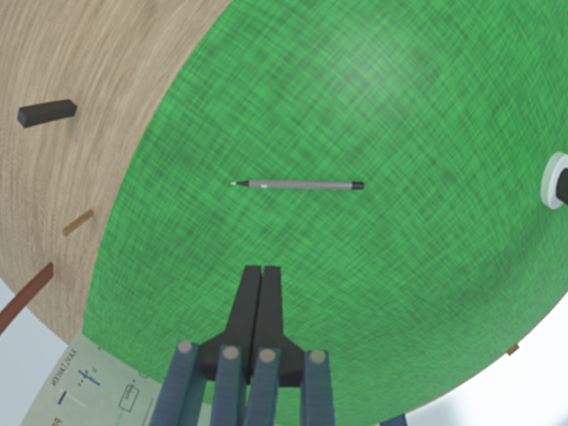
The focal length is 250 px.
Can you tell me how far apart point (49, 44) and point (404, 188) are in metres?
1.963

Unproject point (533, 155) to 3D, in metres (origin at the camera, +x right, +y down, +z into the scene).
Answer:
(0.347, -0.071, 0.207)

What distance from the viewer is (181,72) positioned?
19.0 centimetres

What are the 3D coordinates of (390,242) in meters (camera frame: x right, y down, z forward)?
(0.125, 0.036, 0.267)

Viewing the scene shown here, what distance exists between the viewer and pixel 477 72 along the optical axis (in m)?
0.173

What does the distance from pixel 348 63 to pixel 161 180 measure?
22.1 centimetres

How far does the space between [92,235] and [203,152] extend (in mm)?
1716

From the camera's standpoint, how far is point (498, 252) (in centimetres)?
27.6

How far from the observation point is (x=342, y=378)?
16.52 inches

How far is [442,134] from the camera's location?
20.8 centimetres

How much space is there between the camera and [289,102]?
0.667 feet

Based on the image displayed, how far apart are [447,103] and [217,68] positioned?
0.229 m

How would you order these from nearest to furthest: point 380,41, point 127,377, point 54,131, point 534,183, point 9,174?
1. point 380,41
2. point 534,183
3. point 127,377
4. point 54,131
5. point 9,174

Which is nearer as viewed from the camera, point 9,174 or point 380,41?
point 380,41

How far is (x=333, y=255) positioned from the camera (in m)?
0.276

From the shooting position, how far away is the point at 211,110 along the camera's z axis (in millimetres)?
207

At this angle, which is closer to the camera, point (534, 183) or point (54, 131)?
point (534, 183)

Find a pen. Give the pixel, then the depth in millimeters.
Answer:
(302, 184), 230 millimeters
